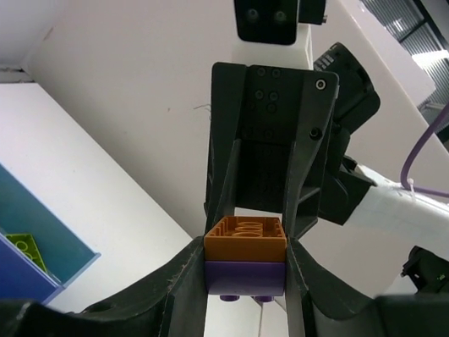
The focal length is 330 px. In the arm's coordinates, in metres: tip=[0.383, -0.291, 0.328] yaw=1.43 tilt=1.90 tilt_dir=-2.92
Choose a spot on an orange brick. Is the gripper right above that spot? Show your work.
Orange brick: pixel (239, 237)
Spot straight below the gripper: (246, 244)
Gap right in the picture ≈ -0.011 m
Gap up in the picture ≈ -0.018 m (measured parallel to the ground, though from here the point appears above the landing spot)
Picture right, in the arm's axes = (cos(yaw), sin(yaw)) = (cos(1.43), sin(1.43)) = (0.140, 0.990)
Picture up, in the arm's axes = (-sin(yaw), cos(yaw)) = (-0.990, 0.140)
Move = gap right × picture right + gap up × picture up = -0.011 × (0.140, 0.990) + (-0.018) × (-0.990, 0.140) = (0.016, -0.013) m
New position = tip + move = (0.383, -0.291) + (0.016, -0.013) = (0.399, -0.304) m
Distance to move = √(0.016² + (-0.013)²) = 0.021 m
Lined up (within 0.02 m)? 0.021 ≥ 0.02, so no
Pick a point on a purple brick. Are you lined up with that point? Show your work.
Purple brick: pixel (228, 278)
Spot straight below the gripper: (246, 244)
Gap right in the picture ≈ -0.003 m
Gap up in the picture ≈ -0.023 m
Picture right, in the arm's axes = (cos(yaw), sin(yaw)) = (cos(1.43), sin(1.43)) = (0.140, 0.990)
Picture up, in the arm's axes = (-sin(yaw), cos(yaw)) = (-0.990, 0.140)
Move = gap right × picture right + gap up × picture up = -0.003 × (0.140, 0.990) + (-0.023) × (-0.990, 0.140) = (0.022, -0.006) m
New position = tip + move = (0.383, -0.291) + (0.022, -0.006) = (0.405, -0.297) m
Distance to move = √(0.022² + (-0.006)²) = 0.023 m
Lined up (within 0.02 m)? 0.023 ≥ 0.02, so no
